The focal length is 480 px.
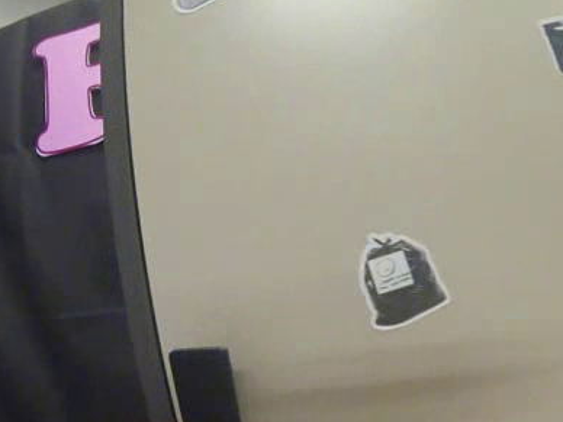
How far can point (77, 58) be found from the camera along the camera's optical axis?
770 millimetres

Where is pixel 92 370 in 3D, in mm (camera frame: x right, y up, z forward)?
(-321, -296, 693)

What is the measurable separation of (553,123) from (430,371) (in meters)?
0.158

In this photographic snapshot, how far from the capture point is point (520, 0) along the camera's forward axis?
8.22 inches

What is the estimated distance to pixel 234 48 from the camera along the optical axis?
24.4 cm

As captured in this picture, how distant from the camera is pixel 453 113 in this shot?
0.217m

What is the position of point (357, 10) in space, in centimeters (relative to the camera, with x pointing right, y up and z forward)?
(4.1, 12.4, 22.9)

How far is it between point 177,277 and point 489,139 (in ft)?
0.595

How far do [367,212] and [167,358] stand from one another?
5.60 inches

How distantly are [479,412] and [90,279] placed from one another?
657 millimetres

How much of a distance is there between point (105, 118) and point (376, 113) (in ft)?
0.511

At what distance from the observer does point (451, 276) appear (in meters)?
0.214

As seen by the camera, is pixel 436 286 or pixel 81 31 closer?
pixel 436 286

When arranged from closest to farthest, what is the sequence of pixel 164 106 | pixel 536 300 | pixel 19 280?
pixel 536 300 → pixel 164 106 → pixel 19 280

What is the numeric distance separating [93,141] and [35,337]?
398 millimetres

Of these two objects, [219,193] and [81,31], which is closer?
[219,193]

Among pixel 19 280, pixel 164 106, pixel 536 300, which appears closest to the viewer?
pixel 536 300

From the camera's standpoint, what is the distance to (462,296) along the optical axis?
0.697 feet

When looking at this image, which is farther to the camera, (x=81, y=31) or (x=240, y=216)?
(x=81, y=31)

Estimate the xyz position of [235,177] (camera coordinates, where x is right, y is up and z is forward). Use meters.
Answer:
(-0.024, 0.020, 0.240)

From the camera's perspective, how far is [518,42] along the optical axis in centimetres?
20.9

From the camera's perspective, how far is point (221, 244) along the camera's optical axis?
240mm

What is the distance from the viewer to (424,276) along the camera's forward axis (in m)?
0.217
